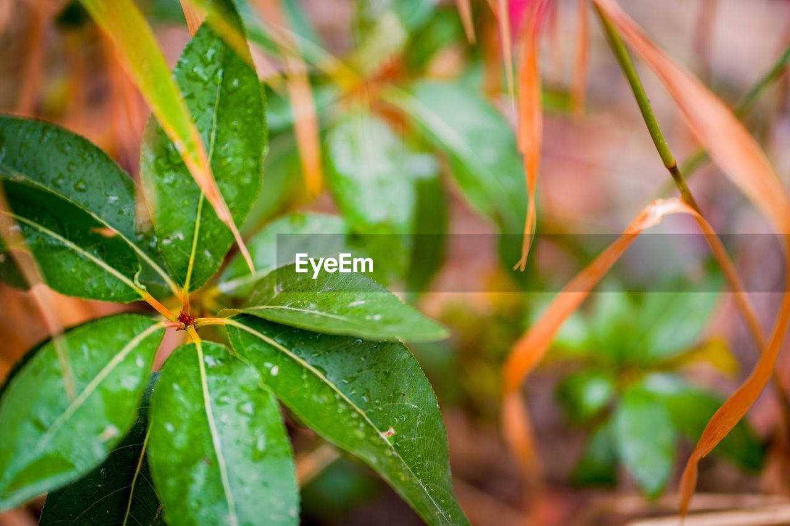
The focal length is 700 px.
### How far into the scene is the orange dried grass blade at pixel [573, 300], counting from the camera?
20 centimetres

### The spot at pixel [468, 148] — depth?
27 centimetres

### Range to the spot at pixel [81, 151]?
17 centimetres

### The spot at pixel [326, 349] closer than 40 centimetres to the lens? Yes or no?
yes

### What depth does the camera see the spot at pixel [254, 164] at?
18 centimetres

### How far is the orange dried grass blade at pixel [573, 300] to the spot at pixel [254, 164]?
10 centimetres

